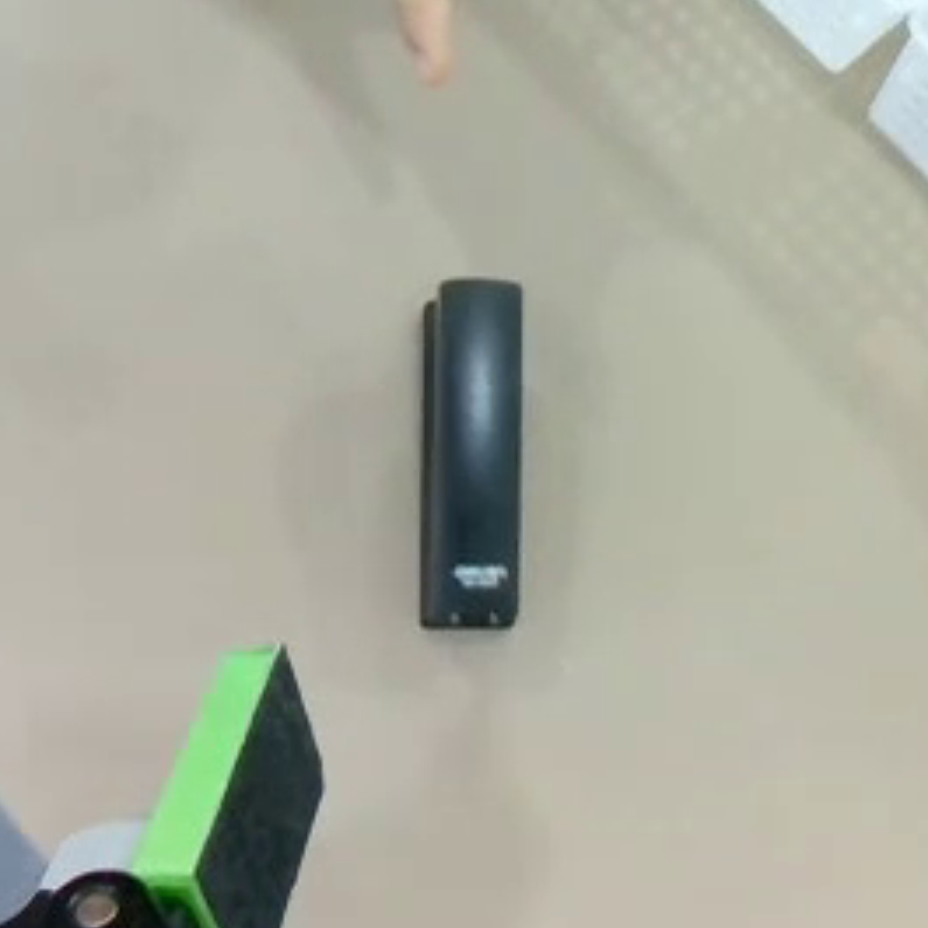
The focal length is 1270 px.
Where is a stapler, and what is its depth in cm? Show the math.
Pixel: (474, 449)
Edge pixels: (471, 278), (471, 628)
Span in the image = 628 - 278 = 350 px
Actual span ≈ 11.5 cm
Depth = focal length × actual span / span in the image = 1270 × 11.5 / 350 = 41.7 cm
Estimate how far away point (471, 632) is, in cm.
43.4
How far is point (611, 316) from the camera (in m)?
0.483
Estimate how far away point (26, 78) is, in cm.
47.9
